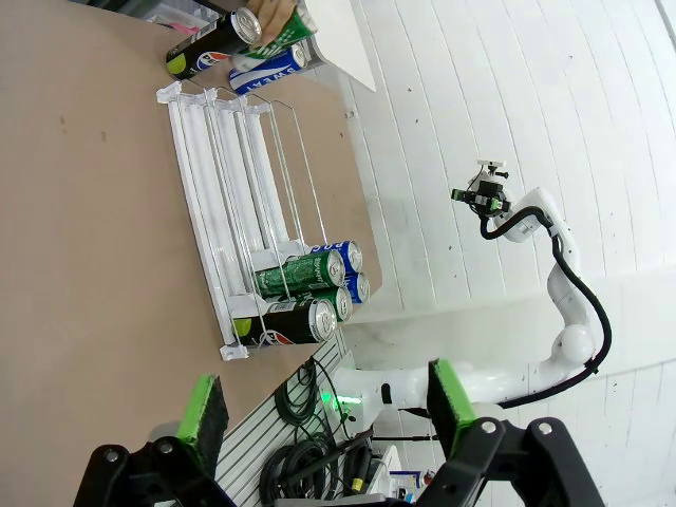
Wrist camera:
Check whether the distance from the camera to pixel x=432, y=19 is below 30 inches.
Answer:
No
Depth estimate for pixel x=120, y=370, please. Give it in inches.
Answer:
Approximately 13.8 inches
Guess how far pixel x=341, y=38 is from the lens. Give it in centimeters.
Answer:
Approximately 124.9 centimeters
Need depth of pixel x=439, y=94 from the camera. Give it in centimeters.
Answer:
Approximately 185.3 centimeters
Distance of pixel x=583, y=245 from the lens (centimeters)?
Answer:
Approximately 172.5 centimeters
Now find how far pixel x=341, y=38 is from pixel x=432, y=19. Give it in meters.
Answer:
Approximately 0.882 meters
